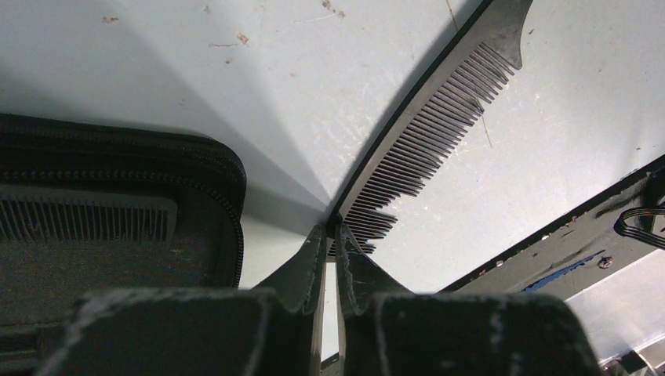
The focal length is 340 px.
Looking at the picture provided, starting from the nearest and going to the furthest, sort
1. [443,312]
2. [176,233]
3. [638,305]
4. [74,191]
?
[443,312] → [74,191] → [176,233] → [638,305]

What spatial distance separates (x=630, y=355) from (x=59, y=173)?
77.6cm

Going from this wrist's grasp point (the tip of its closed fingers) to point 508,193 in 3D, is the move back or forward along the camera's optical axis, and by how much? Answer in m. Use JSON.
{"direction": "forward", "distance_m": 0.025}

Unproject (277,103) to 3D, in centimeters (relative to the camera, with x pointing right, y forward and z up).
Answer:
(-1.8, 10.8, 2.7)

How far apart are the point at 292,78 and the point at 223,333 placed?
0.087 meters

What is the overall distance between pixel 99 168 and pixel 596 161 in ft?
0.728

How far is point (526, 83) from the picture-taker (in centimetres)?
13.1

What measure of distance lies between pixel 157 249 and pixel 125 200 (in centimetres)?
2.7

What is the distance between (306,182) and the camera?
13.1 cm

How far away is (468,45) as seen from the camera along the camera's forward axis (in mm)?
112

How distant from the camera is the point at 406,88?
11.8 cm

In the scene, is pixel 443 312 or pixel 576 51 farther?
pixel 576 51

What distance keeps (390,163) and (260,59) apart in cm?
6.4

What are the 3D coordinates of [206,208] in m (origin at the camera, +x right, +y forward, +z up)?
(-0.043, 0.112, -0.007)

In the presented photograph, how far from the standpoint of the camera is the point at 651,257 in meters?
0.285

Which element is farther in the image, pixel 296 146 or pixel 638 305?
pixel 638 305

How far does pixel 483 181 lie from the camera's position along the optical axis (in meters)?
0.163

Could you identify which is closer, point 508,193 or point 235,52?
point 235,52

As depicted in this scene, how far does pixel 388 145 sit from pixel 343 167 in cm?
1.9

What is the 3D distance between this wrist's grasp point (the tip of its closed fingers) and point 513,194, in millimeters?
100

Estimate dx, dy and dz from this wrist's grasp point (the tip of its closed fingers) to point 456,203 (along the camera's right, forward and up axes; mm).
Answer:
(62, 18, 12)

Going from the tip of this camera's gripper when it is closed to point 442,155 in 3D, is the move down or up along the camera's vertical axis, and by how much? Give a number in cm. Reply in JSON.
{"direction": "up", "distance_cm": 3.3}

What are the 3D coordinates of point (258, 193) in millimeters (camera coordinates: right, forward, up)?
(-29, 128, -2)

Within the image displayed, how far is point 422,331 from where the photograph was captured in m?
0.031

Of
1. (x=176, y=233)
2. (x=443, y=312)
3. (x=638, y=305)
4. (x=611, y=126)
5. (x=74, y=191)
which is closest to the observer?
(x=443, y=312)

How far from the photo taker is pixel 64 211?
0.322ft

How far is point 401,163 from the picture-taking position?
0.138m
